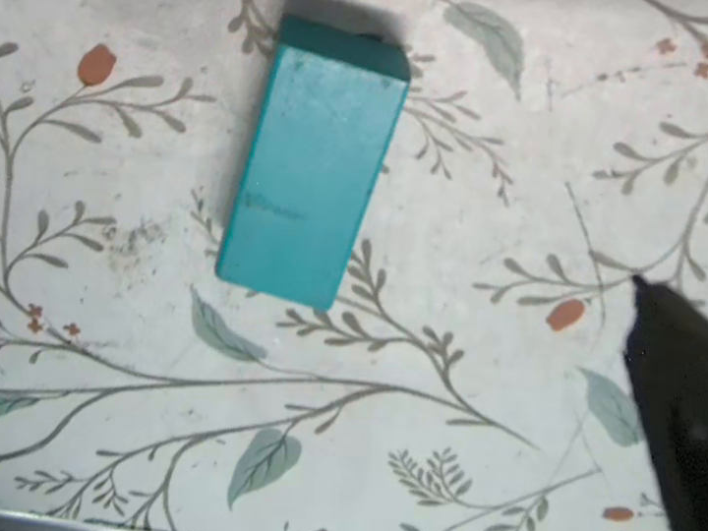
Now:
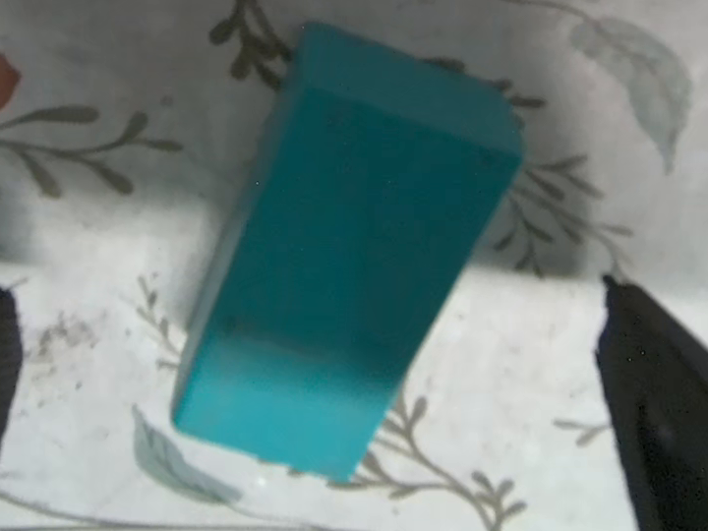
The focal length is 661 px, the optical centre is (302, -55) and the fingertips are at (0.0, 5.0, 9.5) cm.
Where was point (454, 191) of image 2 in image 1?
[378, 110]
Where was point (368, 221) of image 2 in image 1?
[324, 129]
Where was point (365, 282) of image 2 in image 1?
[326, 169]
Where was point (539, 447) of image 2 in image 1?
[466, 305]
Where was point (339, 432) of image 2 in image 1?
[320, 274]
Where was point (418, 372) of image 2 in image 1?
[376, 248]
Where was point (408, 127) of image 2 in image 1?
[341, 69]
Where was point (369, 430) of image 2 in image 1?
[339, 271]
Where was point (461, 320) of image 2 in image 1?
[401, 210]
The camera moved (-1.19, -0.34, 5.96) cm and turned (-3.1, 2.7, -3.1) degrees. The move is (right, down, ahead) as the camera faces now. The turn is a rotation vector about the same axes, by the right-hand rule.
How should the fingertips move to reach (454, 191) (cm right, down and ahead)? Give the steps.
Same point in image 1: (378, 110)
Lens distortion: small
Corrected for the turn = (378, 110) rotated by (3.1, -2.7, 3.1) degrees = (338, 75)
Parallax in x = 338 − 454 = -116 px
Pixels from centre = 338 − 302 = 36 px
Depth = (focal length × move right − pixels from centre × move ahead) / parallax = (661 × (-1.19) − 36 × 5.96) / (-116) = (-786.59 − 214.56) / (-116) = -1001.15 / (-116) = 8.6 cm
Right of the camera ≈ 2.0 cm
Down from the camera ≈ 3.0 cm
From the fingertips = (right, down, depth) − fingertips = (2.0, 3.0, 8.6) − (0.0, 5.0, 9.5) = (2.0, -2.0, -0.9) cm
Would closing now pinch that exact spot? no
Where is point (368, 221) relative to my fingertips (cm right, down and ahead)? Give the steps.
Same point in image 1: (324, 129)
Lens distortion: small
Corrected for the turn = (324, 129) rotated by (3.1, -2.7, 3.1) degrees = (284, 91)
Parallax in y = 91 − 221 = -130 px
Pixels from centre = 91 − (-55) = 146 px
Depth = (focal length × move down − pixels from centre × move ahead) / parallax = (661 × (-0.34) − 146 × 5.96) / (-130) = (-224.74 − 870.16) / (-130) = -1094.9 / (-130) = 8.4 cm
Right of the camera ≈ 0.8 cm
Down from the camera ≈ 3.3 cm
From the fingertips = (right, down, depth) − fingertips = (0.8, 3.3, 8.4) − (0.0, 5.0, 9.5) = (0.8, -1.7, -1.1) cm
Would closing now pinch that exact spot? no
